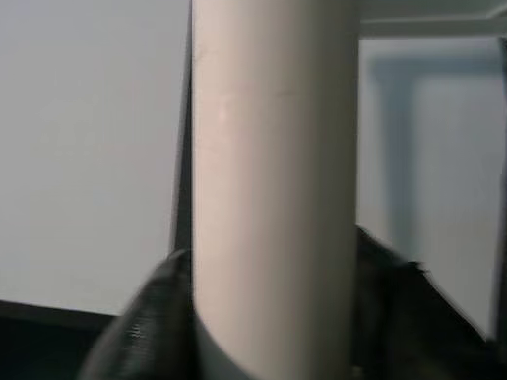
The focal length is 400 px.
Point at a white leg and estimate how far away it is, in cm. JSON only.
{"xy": [276, 34], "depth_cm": 6.3}
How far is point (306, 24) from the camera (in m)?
0.063
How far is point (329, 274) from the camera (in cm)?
6.7
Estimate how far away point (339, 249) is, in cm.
6.7
